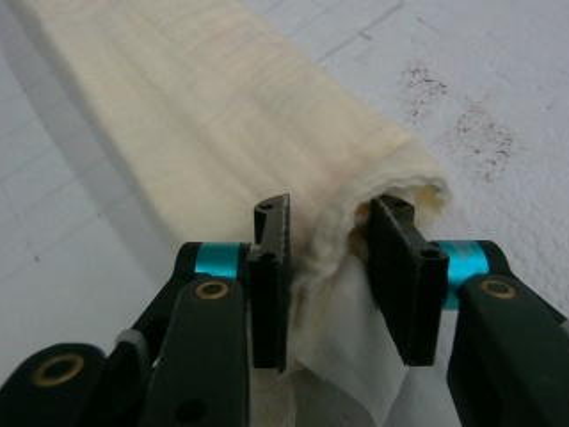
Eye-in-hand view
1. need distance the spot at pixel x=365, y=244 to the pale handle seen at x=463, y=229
I don't see a pale handle.
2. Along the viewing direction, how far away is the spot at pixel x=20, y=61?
6.9 in.
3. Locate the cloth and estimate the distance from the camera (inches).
x=207, y=107, 5.4 in
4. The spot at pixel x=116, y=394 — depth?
2.1 in.
